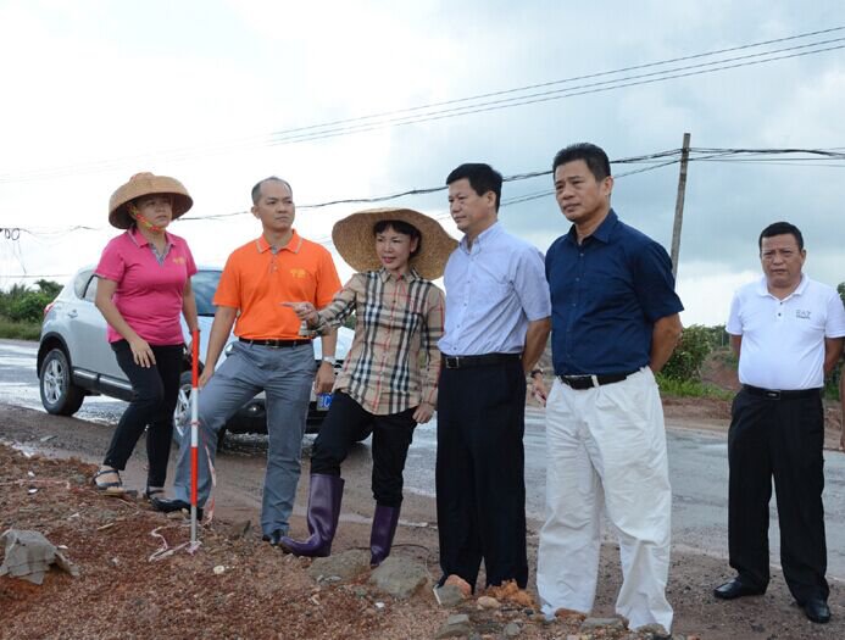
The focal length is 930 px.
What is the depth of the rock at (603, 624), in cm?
368.9
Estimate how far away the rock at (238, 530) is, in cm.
522.3
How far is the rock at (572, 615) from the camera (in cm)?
408.2
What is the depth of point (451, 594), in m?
4.13
